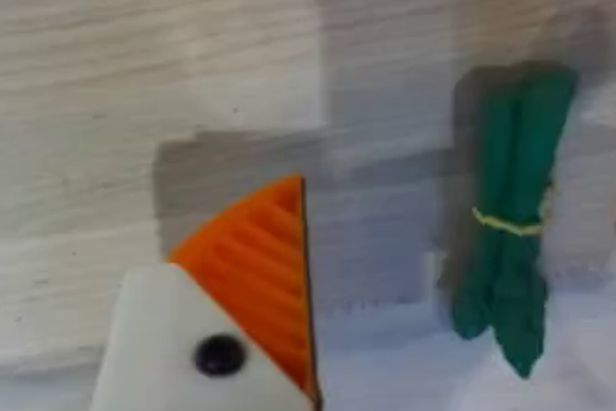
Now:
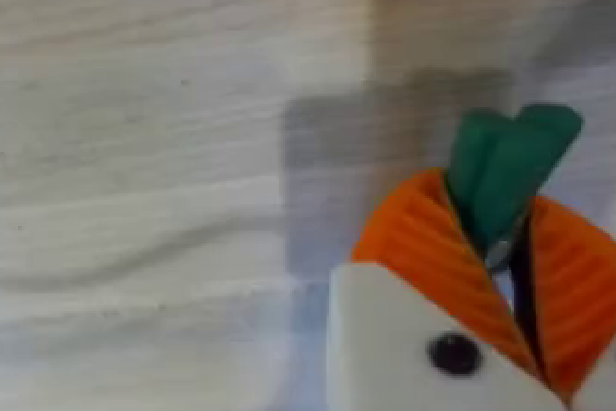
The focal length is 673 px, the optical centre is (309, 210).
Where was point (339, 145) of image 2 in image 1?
[370, 167]
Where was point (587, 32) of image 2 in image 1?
[579, 62]
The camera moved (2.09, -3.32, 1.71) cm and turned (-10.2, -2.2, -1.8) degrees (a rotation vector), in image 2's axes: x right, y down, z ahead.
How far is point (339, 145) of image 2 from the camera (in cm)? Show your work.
Same point in image 1: (370, 167)
Lens distortion: small
Without the rotation = (370, 167) rotated by (10.2, 2.2, 1.8) degrees = (402, 46)
Shift in y = 46 - 145 = -99 px
Pixels from centre = 46 - 210 = -164 px
Depth = (focal length * move down - pixels from centre * move ahead) / shift = (673 * (-3.32) - (-164) * 1.71) / (-99) = (-2234.36 - (-280.44)) / (-99) = -1953.92 / (-99) = 19.7 cm
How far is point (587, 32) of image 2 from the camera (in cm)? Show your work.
Same point in image 1: (579, 62)
Lens distortion: small
Without the rotation = (579, 62) rotated by (10.2, 2.2, 1.8) degrees = (633, -64)
Shift in y = -64 - 32 = -96 px
Pixels from centre = -64 - 210 = -274 px
Depth = (focal length * move down - pixels from centre * move ahead) / shift = (673 * (-3.32) - (-274) * 1.71) / (-96) = (-2234.36 - (-468.54)) / (-96) = -1765.82 / (-96) = 18.4 cm
